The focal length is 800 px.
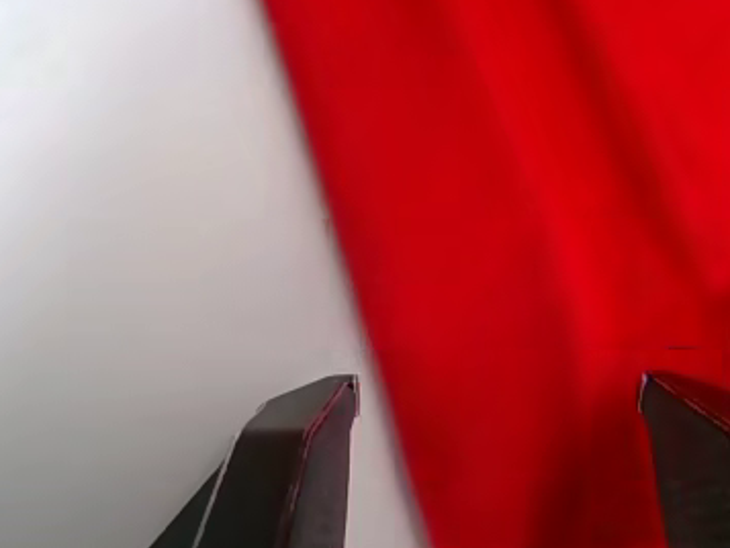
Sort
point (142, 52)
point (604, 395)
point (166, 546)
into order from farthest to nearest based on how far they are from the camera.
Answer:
point (142, 52)
point (604, 395)
point (166, 546)

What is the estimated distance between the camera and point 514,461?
0.099 meters

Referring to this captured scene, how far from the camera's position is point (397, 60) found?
4.84 inches

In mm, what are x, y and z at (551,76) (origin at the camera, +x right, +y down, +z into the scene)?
(28, -30, 120)

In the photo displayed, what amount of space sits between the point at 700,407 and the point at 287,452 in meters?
0.040

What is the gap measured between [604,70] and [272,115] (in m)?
0.051

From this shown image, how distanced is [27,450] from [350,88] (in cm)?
6.7

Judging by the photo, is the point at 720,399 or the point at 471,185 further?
the point at 471,185

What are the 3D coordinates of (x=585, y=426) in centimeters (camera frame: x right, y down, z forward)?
(2.7, 1.9, 9.6)

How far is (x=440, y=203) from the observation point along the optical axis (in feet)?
0.369

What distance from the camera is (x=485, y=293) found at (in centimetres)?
9.9

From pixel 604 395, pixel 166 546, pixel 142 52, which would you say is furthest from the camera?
pixel 142 52

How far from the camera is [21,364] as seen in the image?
0.362 ft

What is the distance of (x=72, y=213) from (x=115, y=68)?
2.5 centimetres

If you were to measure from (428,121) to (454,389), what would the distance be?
4.1cm

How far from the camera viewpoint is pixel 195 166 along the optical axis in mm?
124

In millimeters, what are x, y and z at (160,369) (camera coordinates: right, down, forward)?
(-27, 13, 111)

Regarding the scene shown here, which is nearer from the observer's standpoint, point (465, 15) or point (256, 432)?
point (256, 432)

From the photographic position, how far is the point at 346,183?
0.390 ft

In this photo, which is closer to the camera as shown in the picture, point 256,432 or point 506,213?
point 256,432

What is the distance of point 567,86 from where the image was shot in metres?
0.119

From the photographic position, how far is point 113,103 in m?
0.127

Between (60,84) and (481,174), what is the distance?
0.066m
